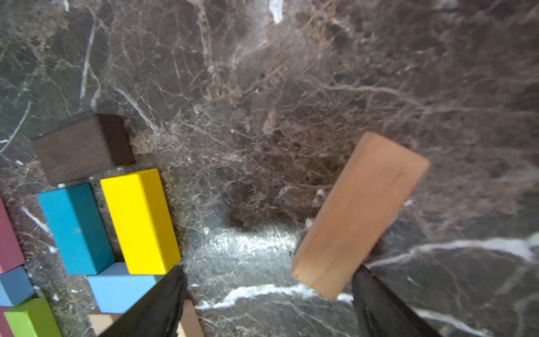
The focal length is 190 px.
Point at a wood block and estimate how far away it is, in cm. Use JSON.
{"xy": [70, 208], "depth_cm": 12.5}
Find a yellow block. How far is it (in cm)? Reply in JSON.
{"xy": [133, 192], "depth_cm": 10.7}
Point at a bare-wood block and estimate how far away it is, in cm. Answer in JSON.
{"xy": [87, 148], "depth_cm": 11.1}
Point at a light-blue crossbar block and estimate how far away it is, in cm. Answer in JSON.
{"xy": [118, 288], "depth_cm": 12.8}
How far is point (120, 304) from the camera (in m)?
0.13
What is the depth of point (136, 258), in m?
0.12
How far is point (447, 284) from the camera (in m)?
0.09
